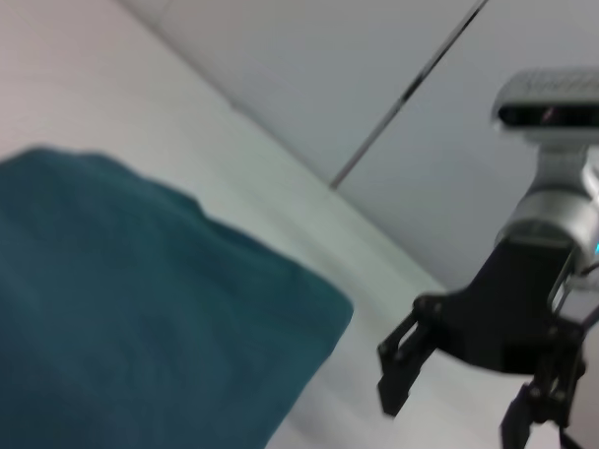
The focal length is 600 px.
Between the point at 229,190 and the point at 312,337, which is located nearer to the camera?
the point at 312,337

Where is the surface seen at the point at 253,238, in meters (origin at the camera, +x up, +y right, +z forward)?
(-0.012, -0.039, 0.505)

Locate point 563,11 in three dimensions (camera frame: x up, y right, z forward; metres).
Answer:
(0.254, 0.313, 0.723)

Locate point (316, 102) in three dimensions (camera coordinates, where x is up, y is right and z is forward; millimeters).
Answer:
(173, 24, 853)

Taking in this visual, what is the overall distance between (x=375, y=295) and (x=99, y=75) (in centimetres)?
37.1

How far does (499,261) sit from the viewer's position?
1.260 feet

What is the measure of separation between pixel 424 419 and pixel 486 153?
0.420 meters

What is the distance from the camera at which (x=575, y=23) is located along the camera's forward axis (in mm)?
721

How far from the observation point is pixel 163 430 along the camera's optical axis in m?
0.290

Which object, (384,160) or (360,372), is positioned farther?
(384,160)

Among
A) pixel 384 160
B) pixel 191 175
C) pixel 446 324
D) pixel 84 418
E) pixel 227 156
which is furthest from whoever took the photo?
pixel 384 160

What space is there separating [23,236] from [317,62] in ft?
1.908

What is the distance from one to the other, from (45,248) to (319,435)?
19.7 centimetres

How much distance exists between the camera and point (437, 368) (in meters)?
0.570

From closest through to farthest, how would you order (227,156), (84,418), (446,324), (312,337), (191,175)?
(84,418), (446,324), (312,337), (191,175), (227,156)

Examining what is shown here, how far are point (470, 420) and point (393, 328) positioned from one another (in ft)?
0.354

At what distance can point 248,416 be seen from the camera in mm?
338

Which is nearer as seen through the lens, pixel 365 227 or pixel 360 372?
pixel 360 372

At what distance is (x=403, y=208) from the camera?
2.736 feet

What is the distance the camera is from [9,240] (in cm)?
33.2

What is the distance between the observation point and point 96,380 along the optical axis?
28.9 centimetres

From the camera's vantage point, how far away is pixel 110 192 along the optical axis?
1.455 ft

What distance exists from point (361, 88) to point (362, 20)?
0.088 m
